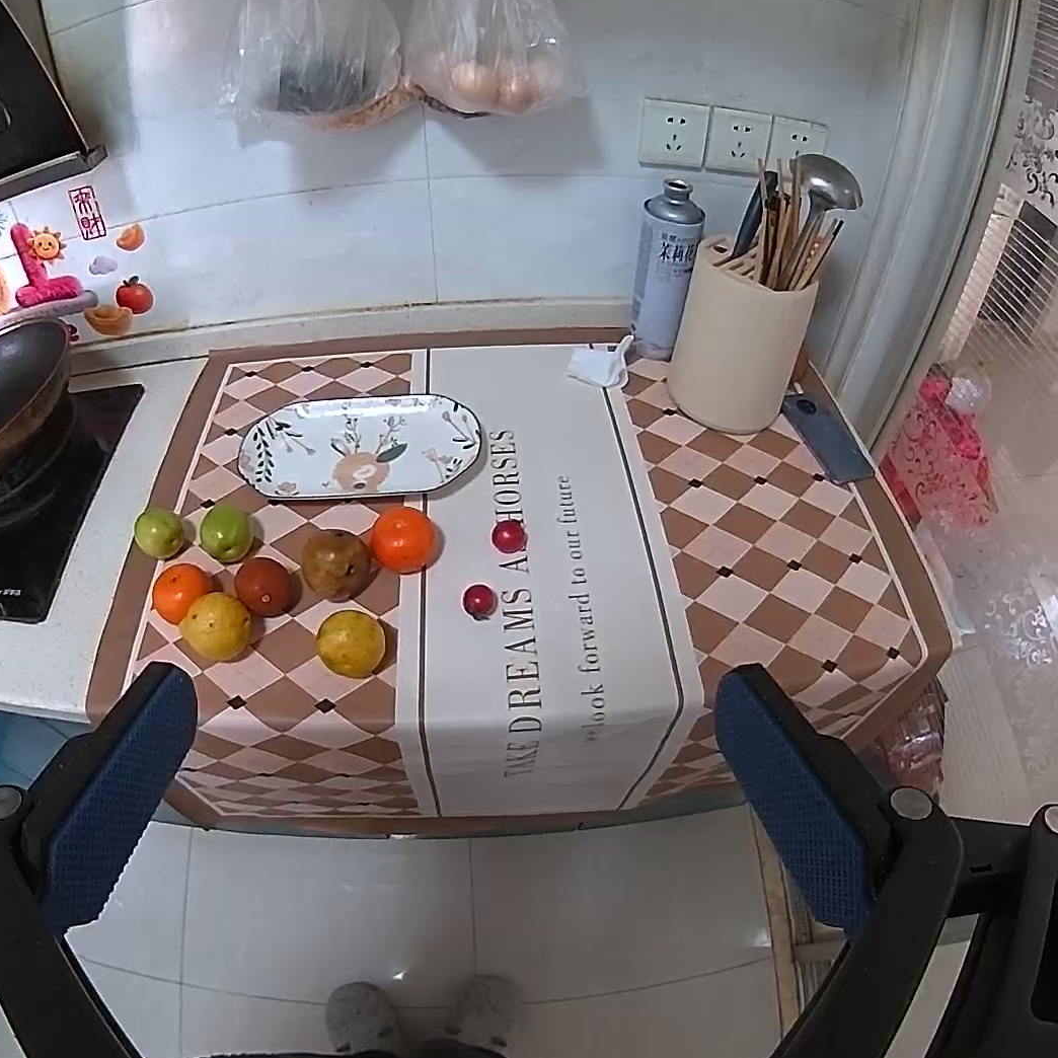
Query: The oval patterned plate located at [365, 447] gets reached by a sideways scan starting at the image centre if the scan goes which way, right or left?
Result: Left
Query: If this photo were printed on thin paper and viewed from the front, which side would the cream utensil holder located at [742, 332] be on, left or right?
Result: Right
